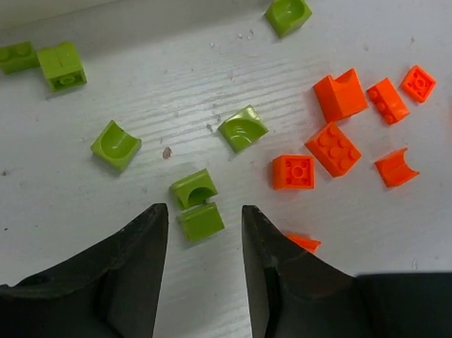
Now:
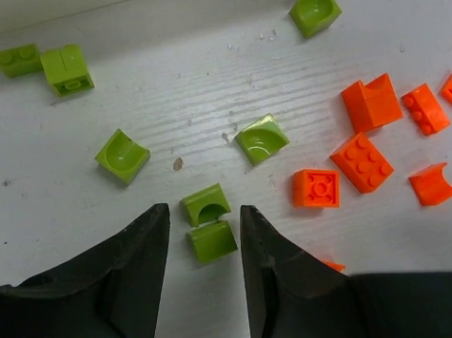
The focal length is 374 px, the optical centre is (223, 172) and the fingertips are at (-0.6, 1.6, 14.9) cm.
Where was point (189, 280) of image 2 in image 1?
[180, 260]
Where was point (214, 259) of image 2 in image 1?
[203, 239]
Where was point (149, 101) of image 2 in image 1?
[139, 95]
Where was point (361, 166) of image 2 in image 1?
[332, 152]
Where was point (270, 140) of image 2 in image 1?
[251, 129]
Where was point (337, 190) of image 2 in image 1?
[312, 173]
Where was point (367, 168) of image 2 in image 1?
[338, 153]
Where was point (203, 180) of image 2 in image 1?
[190, 167]
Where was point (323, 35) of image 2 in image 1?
[295, 34]
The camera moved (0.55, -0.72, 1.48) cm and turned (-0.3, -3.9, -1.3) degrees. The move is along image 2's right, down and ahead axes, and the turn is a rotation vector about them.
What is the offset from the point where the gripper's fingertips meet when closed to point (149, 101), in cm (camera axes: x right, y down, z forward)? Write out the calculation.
Same point in image 1: (139, 95)
Lens distortion: small
Corrected for the turn = (139, 95) rotated by (0.3, 3.9, 1.3) degrees = (167, 92)
Parallax in x = 167 - 149 = 18 px
Pixels from centre = 167 - 223 = -56 px
Depth = (focal length · move right - pixels from centre · move ahead) / parallax = (374 · 0.55 - (-56) · 1.48) / 18 = (205.7 - (-82.88)) / 18 = 288.58 / 18 = 16.0 cm
Right of the camera = (x - centre x) · depth / focal length = (149 - 223) · 16.0 / 374 = -3.2 cm
Down from the camera = (y - centre y) · depth / focal length = (101 - 172) · 16.0 / 374 = -3.0 cm
From the fingertips = (right, down, depth) - fingertips = (-3.2, -3.0, 16.0) - (-0.6, 1.6, 14.9) = (-2.6, -4.6, 1.1) cm
Between the fingers? no
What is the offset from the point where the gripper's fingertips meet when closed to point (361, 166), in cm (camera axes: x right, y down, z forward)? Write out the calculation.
Same point in image 1: (332, 152)
Lens distortion: small
Corrected for the turn = (332, 152) rotated by (0.3, 3.9, 1.3) degrees = (361, 152)
Parallax in y = 152 - 166 = -14 px
Pixels from centre = 152 - 172 = -20 px
Depth = (focal length · move down - pixels from centre · move ahead) / parallax = (374 · (-0.72) - (-20) · 1.48) / (-14) = (-269.28 - (-29.6)) / (-14) = -239.68 / (-14) = 17.1 cm
Right of the camera = (x - centre x) · depth / focal length = (361 - 223) · 17.1 / 374 = 6.3 cm
Down from the camera = (y - centre y) · depth / focal length = (166 - 172) · 17.1 / 374 = -0.3 cm
From the fingertips = (right, down, depth) - fingertips = (6.3, -0.3, 17.1) - (-0.6, 1.6, 14.9) = (6.9, -1.9, 2.2) cm
Between the fingers? no
